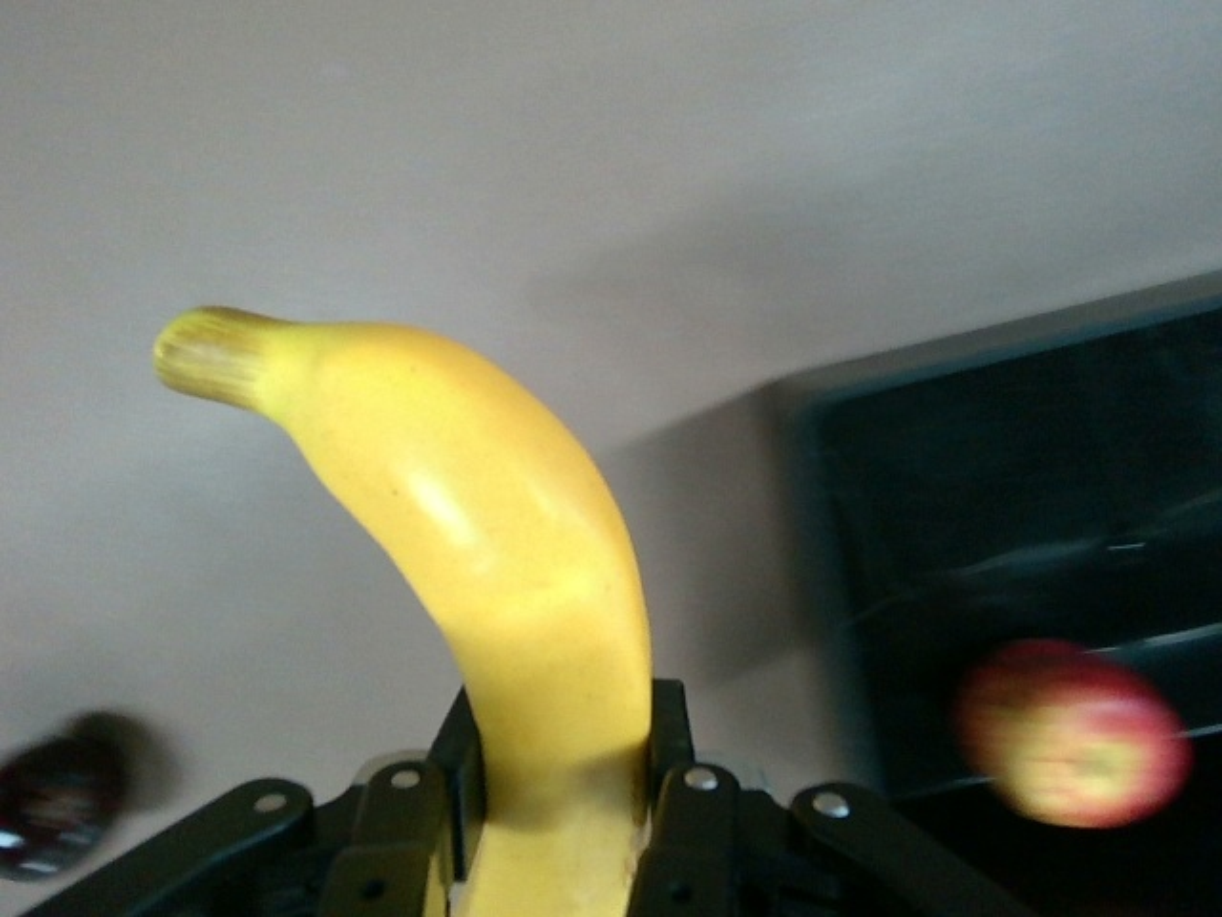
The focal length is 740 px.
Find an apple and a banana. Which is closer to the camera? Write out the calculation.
Apple: at (1079, 744), depth ≈ 28.6 cm
Banana: at (485, 501), depth ≈ 12.0 cm
Depths: 12.0 < 28.6
Closer: banana
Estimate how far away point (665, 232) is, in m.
0.307
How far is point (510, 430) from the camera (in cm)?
12.5
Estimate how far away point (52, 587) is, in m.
0.345
